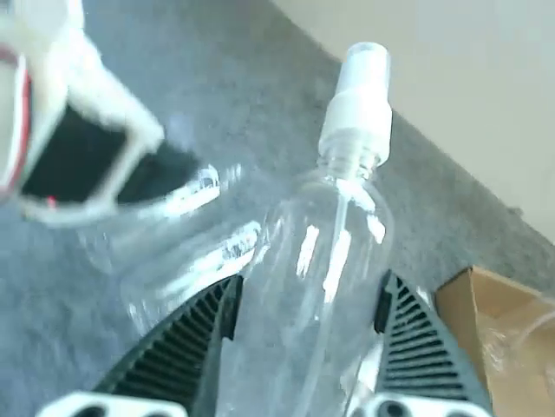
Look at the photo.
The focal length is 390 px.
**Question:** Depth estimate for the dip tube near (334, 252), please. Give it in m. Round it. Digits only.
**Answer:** 0.11

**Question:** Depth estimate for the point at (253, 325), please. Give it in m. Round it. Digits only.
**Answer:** 0.12

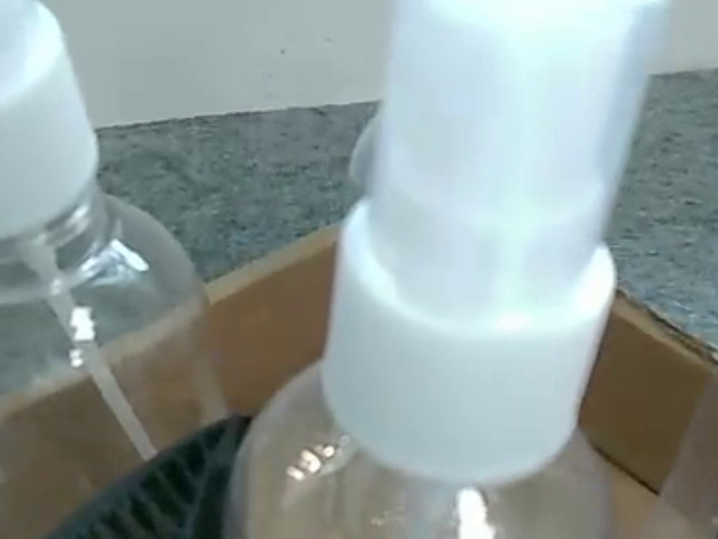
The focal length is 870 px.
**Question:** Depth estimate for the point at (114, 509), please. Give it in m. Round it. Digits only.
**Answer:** 0.10

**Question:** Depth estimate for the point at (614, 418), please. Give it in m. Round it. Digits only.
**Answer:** 0.19

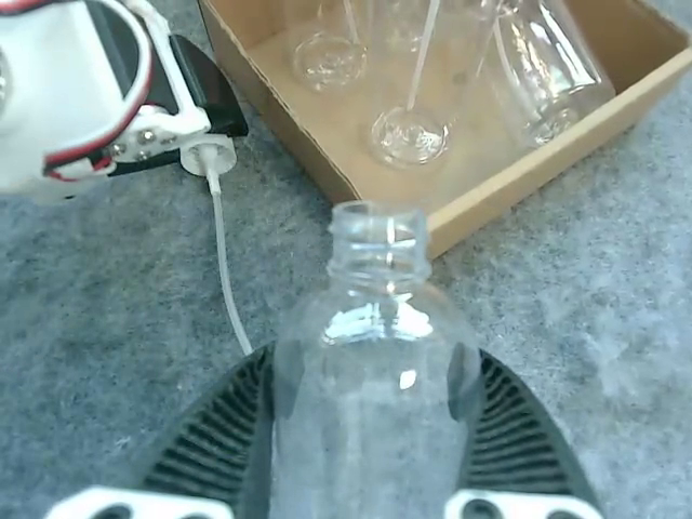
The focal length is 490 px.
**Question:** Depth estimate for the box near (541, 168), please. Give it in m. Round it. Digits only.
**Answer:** 0.18

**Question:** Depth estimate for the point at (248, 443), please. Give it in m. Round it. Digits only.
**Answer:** 0.09

